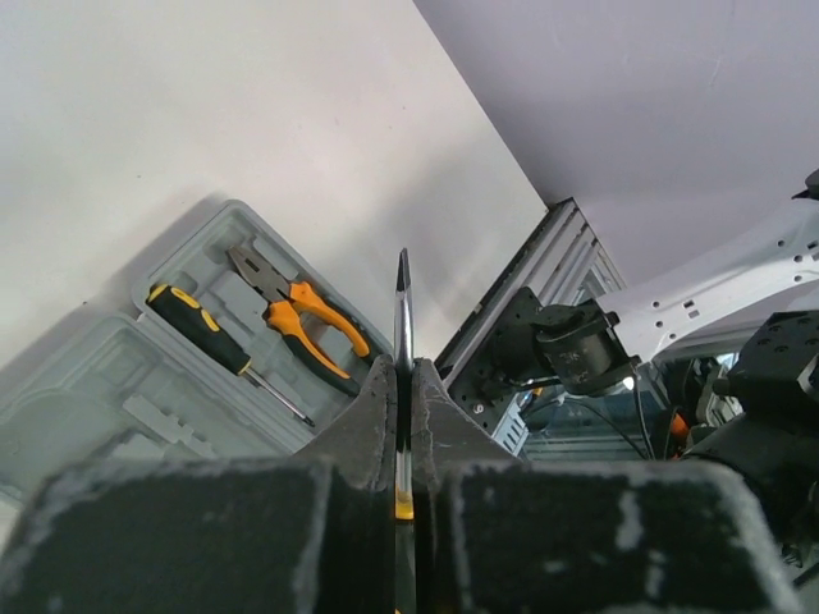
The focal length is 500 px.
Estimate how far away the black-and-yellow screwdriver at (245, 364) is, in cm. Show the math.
Real span ≈ 15.8 cm
Edges: (154, 287), (314, 423)
Span in pixels = √((314 − 154)² + (423 − 287)²) = 210 px
Depth = focal length × real span ÷ span in pixels = 500 × 15.8 ÷ 210 = 37.6 cm
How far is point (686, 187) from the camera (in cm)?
66.9
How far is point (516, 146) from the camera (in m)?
0.755
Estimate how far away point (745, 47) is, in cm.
54.2
